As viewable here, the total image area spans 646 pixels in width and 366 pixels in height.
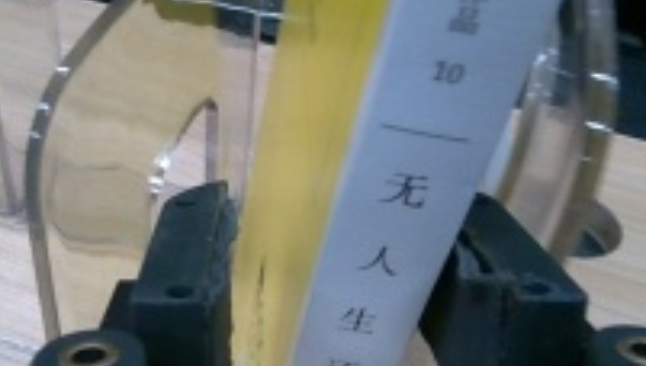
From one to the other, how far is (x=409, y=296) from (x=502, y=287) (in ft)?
0.036

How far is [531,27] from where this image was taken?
2.45 inches

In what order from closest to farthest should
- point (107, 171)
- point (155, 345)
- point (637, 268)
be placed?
point (155, 345), point (107, 171), point (637, 268)

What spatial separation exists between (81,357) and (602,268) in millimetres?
253

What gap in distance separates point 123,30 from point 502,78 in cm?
9.1

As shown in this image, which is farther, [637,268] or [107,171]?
[637,268]

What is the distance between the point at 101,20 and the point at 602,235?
0.236 metres

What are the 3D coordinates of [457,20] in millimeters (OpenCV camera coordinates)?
(12, -14, 62)

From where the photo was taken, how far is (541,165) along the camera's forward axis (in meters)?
0.089

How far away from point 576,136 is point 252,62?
146 millimetres

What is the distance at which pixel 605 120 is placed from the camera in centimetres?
9.0

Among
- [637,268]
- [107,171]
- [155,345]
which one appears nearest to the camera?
[155,345]

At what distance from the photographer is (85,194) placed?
0.131 meters

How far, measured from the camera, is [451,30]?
63 millimetres

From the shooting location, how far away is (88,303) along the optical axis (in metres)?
0.137

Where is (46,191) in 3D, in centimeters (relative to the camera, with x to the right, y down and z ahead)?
(-4.6, 0.1, 11.3)

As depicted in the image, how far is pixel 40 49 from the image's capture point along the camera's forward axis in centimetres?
24.7

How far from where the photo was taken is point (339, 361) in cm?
8.6

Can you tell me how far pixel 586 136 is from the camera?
9.0cm

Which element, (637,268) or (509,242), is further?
(637,268)

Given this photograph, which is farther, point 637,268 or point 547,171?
point 637,268

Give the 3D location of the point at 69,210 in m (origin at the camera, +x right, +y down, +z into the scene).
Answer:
(-0.046, 0.005, 0.123)
